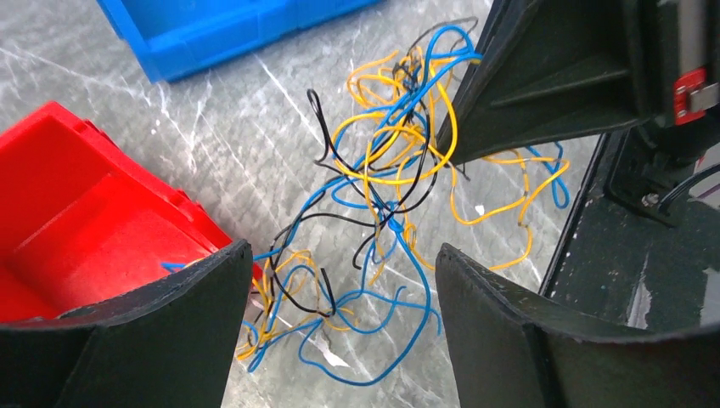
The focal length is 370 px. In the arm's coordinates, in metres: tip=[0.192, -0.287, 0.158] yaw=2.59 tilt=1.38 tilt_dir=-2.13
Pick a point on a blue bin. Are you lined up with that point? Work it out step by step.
Blue bin: at (183, 34)
Spot straight below the gripper: (334, 320)
Error right in the image ~ -0.142 m
Error up in the image ~ 0.220 m
Image right, in the arm's axes = (cos(yaw), sin(yaw)) = (cos(2.59), sin(2.59)) = (-0.852, 0.524)
Image up, in the arm's axes = (-sin(yaw), cos(yaw)) = (-0.524, -0.852)
Move = error right * image right + error up * image up = -0.142 * (-0.852, 0.524) + 0.220 * (-0.524, -0.852) = (0.006, -0.262) m
Target = tip + move = (0.192, -0.287) + (0.006, -0.262) = (0.198, -0.549) m
Length of the move = sqrt(0.006**2 + (-0.262)**2) = 0.262 m
Lined up (within 0.02 m)? 0.262 >= 0.02, so no
